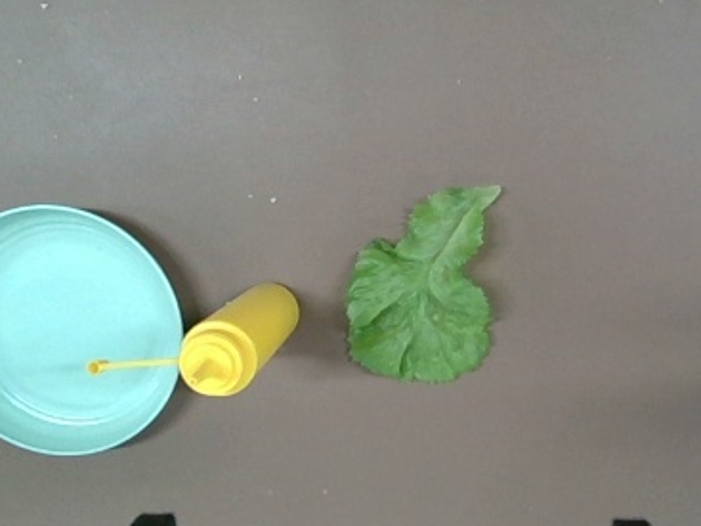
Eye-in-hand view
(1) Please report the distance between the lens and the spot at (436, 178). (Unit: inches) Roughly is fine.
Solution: ~22in
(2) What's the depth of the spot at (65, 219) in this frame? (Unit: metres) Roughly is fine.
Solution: ~0.60m
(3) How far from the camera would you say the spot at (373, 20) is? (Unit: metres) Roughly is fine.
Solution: ~0.56m
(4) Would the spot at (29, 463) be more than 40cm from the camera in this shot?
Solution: yes
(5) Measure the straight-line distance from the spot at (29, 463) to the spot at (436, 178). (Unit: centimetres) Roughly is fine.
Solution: ~41cm
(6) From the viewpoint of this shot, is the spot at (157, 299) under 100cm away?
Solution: yes
